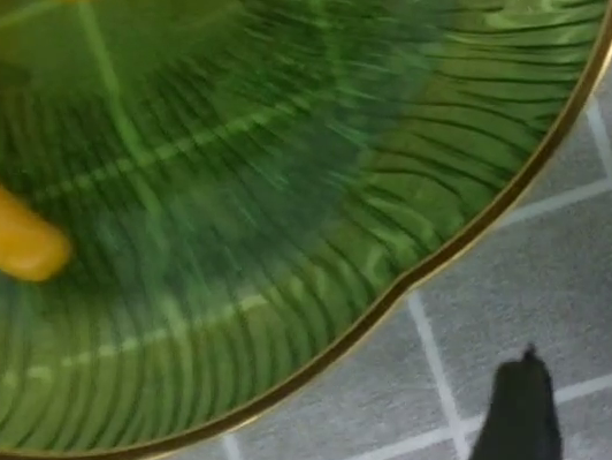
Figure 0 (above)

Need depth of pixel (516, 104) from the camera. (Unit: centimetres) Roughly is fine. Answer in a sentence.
Seen from the camera, pixel (516, 104) lies at a depth of 19 cm.
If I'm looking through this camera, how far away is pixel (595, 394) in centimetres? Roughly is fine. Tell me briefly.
The image puts pixel (595, 394) at a depth of 21 cm.
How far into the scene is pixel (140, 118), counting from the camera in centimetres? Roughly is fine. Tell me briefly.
Looking through the camera, pixel (140, 118) is about 23 cm away.
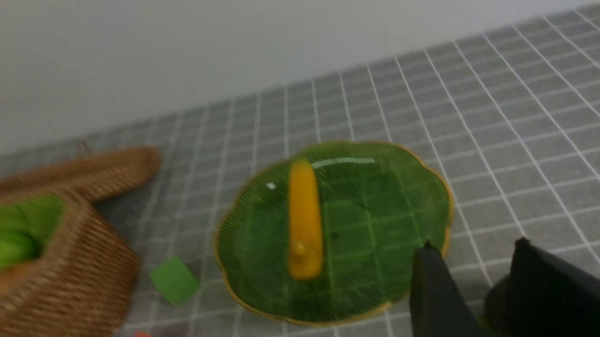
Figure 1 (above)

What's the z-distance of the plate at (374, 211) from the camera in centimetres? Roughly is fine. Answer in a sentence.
Measured from the camera, the plate at (374, 211) is 48 cm away.
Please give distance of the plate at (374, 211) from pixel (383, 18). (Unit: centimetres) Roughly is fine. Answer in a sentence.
As the crow flies, the plate at (374, 211) to pixel (383, 18) is 35 cm.
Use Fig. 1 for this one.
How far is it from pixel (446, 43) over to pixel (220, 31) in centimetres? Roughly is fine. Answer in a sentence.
Pixel (220, 31) lies at a distance from pixel (446, 43) of about 37 cm.
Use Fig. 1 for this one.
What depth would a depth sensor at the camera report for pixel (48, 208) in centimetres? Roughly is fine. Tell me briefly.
The z-distance from the camera to pixel (48, 208) is 47 cm.
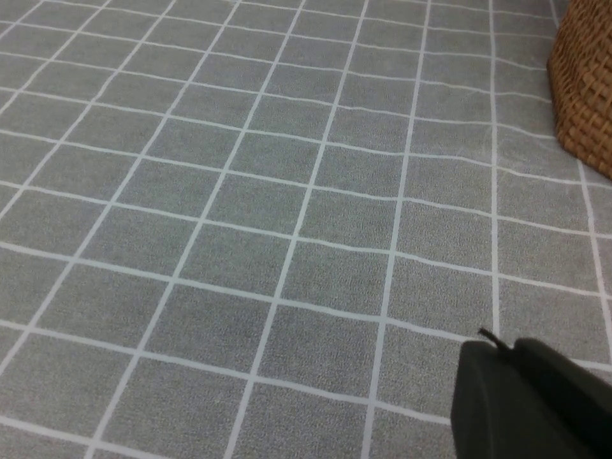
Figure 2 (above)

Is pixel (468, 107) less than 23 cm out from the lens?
No
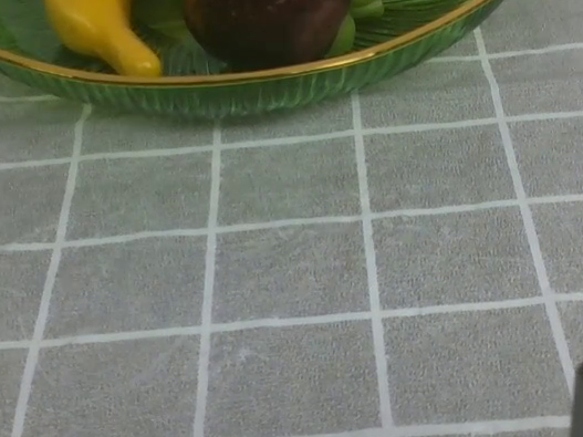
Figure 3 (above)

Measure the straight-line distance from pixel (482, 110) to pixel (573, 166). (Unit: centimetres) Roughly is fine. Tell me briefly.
The distance separating pixel (482, 110) and pixel (573, 166) is roughly 4 cm.
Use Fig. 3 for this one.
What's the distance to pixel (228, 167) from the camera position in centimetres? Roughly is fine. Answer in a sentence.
Relative to the camera, pixel (228, 167) sits at a depth of 33 cm.
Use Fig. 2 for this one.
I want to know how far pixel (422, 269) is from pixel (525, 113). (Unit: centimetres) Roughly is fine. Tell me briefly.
The distance of pixel (422, 269) from pixel (525, 113) is about 16 cm.
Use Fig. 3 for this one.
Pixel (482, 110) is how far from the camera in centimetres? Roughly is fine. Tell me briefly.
Pixel (482, 110) sits 34 cm from the camera.
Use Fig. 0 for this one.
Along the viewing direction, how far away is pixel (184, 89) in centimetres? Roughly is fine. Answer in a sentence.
From the look of it, pixel (184, 89) is 23 cm from the camera.
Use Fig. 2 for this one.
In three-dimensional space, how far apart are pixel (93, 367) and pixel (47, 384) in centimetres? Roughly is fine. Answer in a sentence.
The direct distance between pixel (93, 367) and pixel (47, 384) works out to 2 cm.
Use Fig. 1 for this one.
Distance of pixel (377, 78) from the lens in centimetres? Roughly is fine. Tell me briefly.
Pixel (377, 78) lies at roughly 69 cm from the camera.
